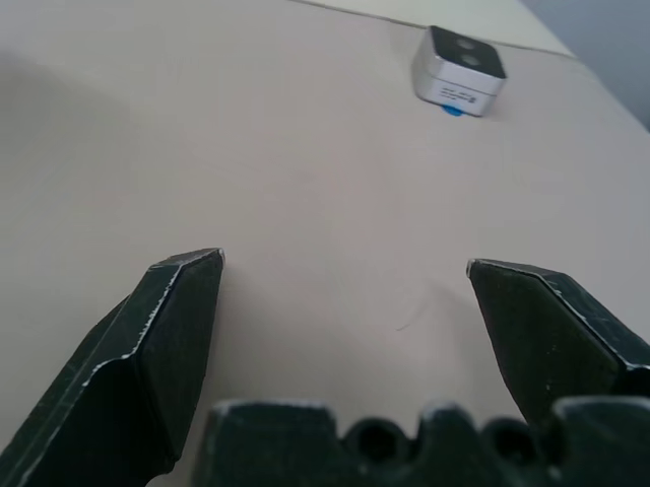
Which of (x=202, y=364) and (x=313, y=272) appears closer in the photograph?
(x=202, y=364)

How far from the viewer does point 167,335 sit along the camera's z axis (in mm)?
64

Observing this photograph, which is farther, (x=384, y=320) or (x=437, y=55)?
(x=437, y=55)

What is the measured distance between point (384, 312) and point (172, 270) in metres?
0.065

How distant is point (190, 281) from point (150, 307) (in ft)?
0.039

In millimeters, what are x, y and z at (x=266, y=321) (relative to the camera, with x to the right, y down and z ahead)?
(-14, 20, 105)

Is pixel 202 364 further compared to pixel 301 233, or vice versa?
pixel 301 233

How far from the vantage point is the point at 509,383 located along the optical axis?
0.276 feet

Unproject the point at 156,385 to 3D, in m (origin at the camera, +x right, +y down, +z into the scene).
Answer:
(-0.025, 0.021, 0.060)

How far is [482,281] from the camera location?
95 millimetres

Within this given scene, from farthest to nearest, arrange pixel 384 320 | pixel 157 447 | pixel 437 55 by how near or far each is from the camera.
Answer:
pixel 437 55
pixel 384 320
pixel 157 447

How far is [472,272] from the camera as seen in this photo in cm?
9.9

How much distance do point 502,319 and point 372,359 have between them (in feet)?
0.116

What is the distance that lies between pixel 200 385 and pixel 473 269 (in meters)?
0.068

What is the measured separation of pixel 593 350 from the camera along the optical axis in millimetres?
61

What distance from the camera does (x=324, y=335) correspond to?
4.21 inches

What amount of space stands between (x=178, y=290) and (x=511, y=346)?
67mm

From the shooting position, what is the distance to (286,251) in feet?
0.400

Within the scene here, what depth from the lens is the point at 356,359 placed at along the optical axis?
10.5cm

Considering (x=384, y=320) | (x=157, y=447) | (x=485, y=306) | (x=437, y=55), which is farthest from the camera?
(x=437, y=55)

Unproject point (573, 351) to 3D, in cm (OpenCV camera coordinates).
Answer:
(4.1, 1.8, 6.5)

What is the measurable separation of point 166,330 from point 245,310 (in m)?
0.041

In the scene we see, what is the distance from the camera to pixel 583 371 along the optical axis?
6.3 centimetres
